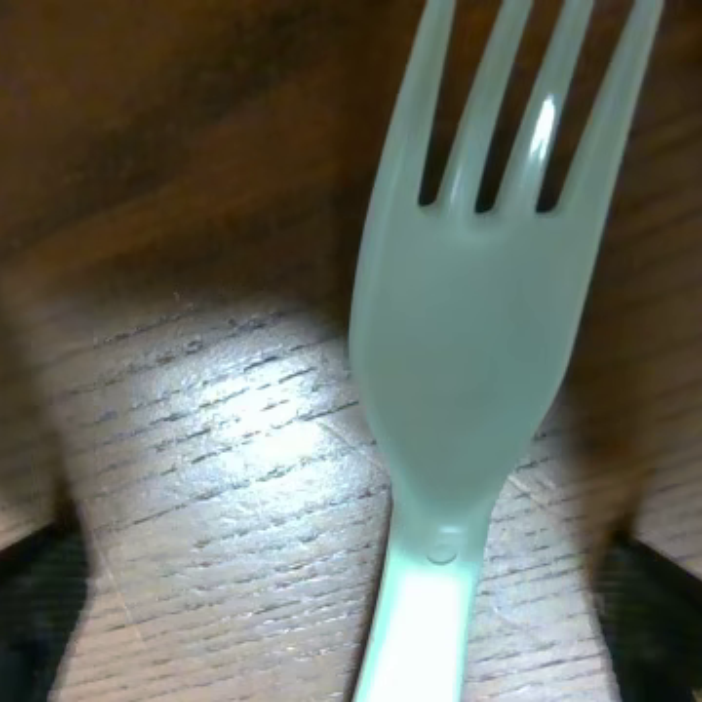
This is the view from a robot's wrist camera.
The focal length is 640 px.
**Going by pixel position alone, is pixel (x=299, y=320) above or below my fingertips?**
above

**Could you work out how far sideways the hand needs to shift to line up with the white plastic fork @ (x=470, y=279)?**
right 1.6 centimetres

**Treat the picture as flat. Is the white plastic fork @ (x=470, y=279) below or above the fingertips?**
above

